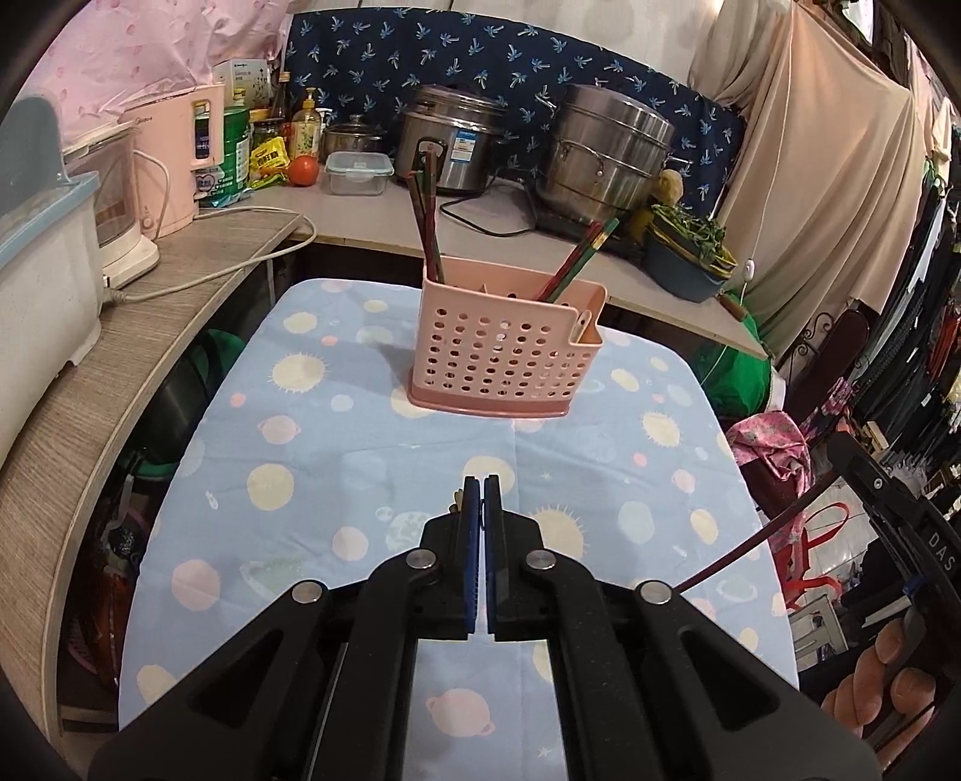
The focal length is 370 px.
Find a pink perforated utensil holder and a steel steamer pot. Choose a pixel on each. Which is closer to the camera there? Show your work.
Pink perforated utensil holder: pixel (495, 354), depth ≈ 34.3 cm
Steel steamer pot: pixel (608, 153), depth ≈ 61.5 cm
Depths: 34.3 < 61.5
Answer: pink perforated utensil holder
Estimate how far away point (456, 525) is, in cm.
9.5
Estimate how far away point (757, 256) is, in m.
0.960
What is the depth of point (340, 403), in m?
0.363
